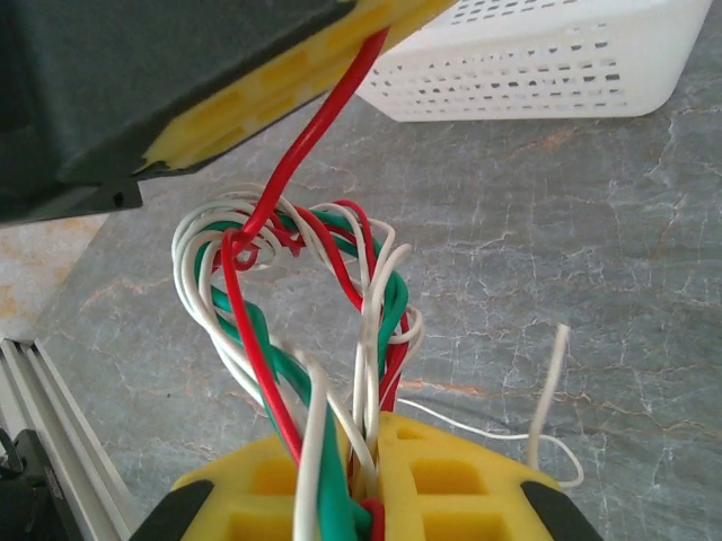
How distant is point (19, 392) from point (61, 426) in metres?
0.13

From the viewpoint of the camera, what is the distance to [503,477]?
6.4cm

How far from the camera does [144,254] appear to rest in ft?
1.62

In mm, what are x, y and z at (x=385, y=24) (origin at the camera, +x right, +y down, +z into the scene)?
(3, -34, 61)

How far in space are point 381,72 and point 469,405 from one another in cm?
20.7

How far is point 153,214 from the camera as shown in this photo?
20.74 inches

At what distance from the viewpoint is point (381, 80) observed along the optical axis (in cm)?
29.1

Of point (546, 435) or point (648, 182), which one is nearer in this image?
point (546, 435)

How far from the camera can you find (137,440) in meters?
0.36

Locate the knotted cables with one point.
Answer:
(316, 293)

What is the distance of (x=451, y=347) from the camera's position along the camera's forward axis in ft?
0.83

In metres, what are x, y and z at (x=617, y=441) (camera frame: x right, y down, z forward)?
(0.111, 0.077, 0.192)

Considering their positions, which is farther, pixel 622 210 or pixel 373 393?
pixel 622 210

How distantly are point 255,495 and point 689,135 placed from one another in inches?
10.92

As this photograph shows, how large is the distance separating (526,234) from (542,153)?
0.06m

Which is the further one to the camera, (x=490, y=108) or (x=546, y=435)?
(x=490, y=108)

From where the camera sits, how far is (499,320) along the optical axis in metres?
0.24

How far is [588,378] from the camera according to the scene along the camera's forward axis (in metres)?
0.21
